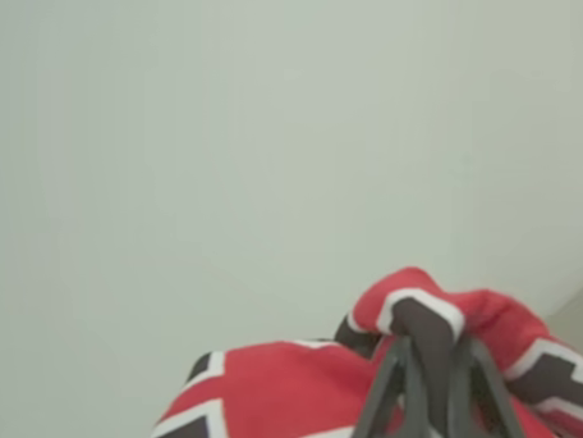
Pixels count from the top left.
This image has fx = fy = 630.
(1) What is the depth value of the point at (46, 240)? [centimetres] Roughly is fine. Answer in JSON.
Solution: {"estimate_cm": 56}
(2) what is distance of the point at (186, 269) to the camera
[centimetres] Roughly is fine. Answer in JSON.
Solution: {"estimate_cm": 61}
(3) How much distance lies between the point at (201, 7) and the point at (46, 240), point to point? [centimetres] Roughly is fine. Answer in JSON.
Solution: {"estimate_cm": 26}
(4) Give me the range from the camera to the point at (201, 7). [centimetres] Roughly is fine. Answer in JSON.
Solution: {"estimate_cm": 65}
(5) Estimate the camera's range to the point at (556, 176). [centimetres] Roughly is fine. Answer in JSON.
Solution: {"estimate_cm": 89}
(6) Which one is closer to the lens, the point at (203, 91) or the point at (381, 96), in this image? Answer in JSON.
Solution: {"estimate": "point at (203, 91)"}
